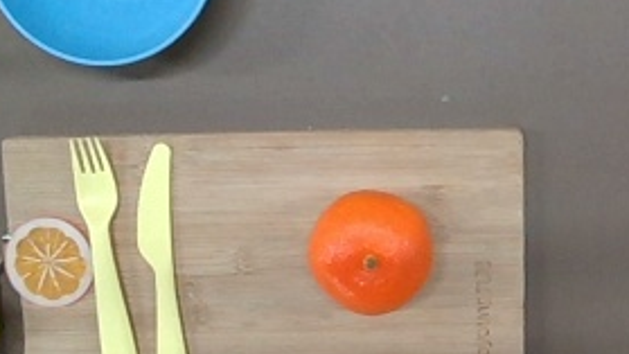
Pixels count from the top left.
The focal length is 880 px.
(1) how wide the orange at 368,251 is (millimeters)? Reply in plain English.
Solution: The true width of the orange at 368,251 is 71 mm.
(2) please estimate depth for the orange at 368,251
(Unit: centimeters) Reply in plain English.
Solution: The orange at 368,251 appears at a camera distance of 50.3 cm.
